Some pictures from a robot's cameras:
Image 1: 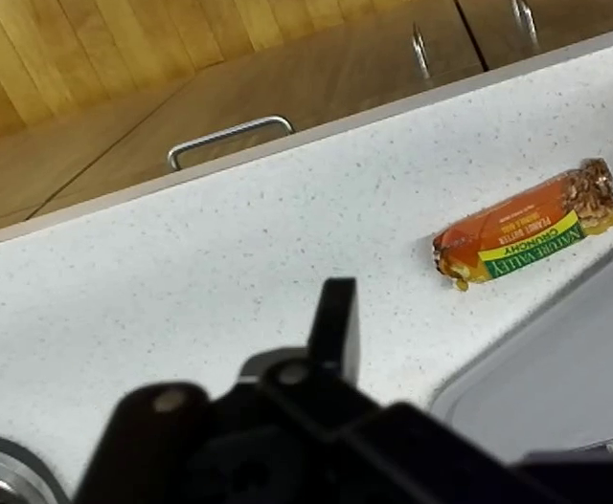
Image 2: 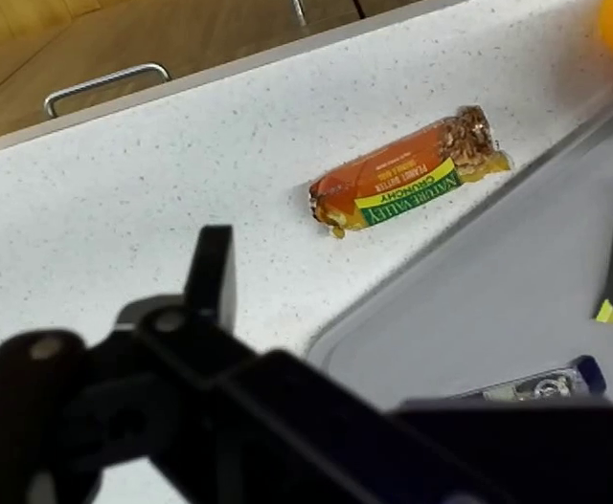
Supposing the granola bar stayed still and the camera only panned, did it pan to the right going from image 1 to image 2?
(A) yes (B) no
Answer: A
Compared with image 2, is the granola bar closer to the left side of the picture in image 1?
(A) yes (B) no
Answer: B
